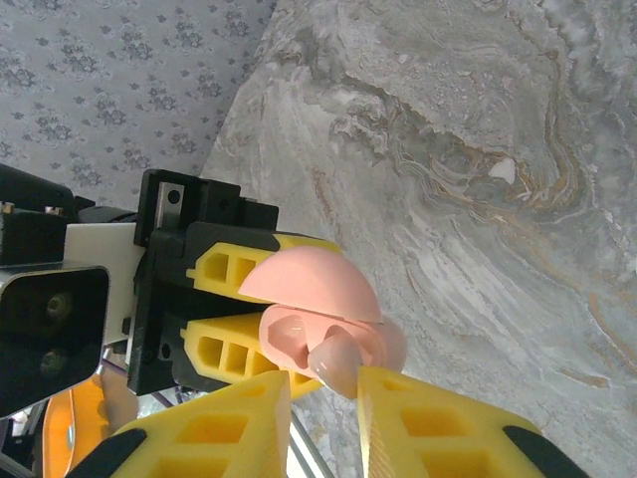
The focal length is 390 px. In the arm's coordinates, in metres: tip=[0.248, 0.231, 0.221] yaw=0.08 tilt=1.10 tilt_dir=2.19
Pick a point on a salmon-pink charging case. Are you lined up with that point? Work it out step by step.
Salmon-pink charging case: pixel (310, 284)
Where the gripper would land if lowered vertically: (341, 387)
Gap right in the image ≈ -0.001 m
Gap up in the image ≈ 0.025 m
Image right, in the arm's axes = (cos(yaw), sin(yaw)) = (cos(0.08), sin(0.08)) = (0.997, 0.080)
Image up, in the arm's axes = (-sin(yaw), cos(yaw)) = (-0.080, 0.997)
Move = gap right * image right + gap up * image up = -0.001 * (0.997, 0.080) + 0.025 * (-0.080, 0.997) = (-0.003, 0.025) m
Target = tip + move = (0.248, 0.231) + (-0.003, 0.025) = (0.245, 0.256) m
Length of the move = sqrt((-0.003)^2 + 0.025^2) = 0.025 m
Lined up (within 0.02 m)? 0.025 >= 0.02, so no
